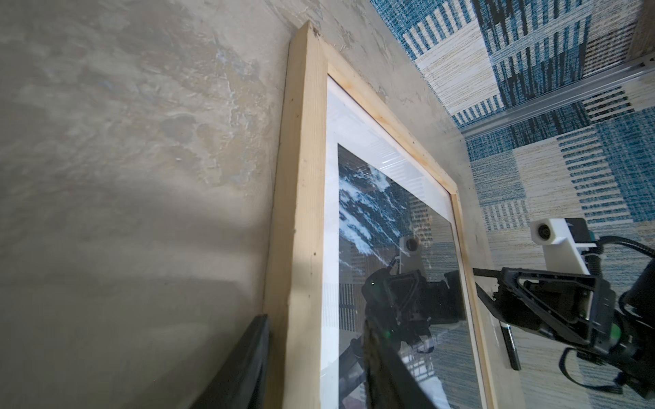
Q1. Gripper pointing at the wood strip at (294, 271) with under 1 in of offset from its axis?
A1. yes

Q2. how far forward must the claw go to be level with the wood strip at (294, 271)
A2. 2 cm

